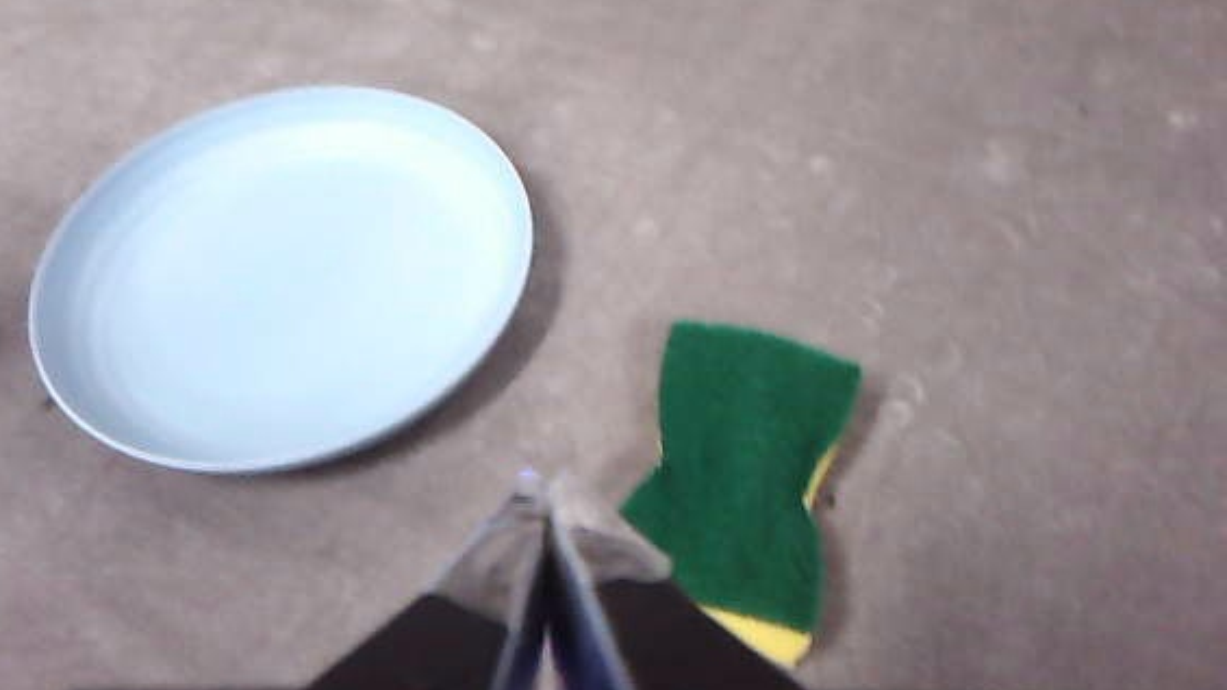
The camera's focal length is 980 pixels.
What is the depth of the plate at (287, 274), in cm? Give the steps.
Physical span ≈ 19.8 cm
Edge pixels: (36, 357), (527, 203)
Span in pixels = sqrt((527 - 36)^2 + (357 - 203)^2) = 515 px
Depth = focal length * physical span / span in pixels = 980 * 19.8 / 515 = 37.7 cm
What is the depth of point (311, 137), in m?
0.456
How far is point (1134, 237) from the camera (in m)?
0.394
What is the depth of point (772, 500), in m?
0.304
